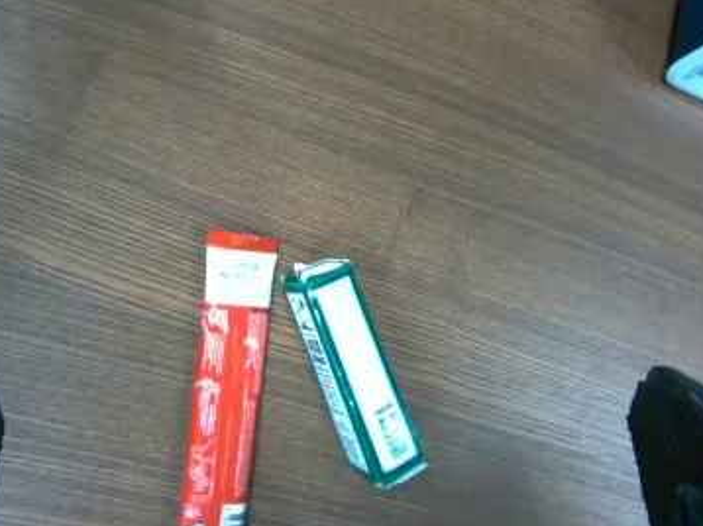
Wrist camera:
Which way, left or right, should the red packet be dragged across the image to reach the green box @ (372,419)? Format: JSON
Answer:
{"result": "right"}
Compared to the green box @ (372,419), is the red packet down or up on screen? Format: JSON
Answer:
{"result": "up"}
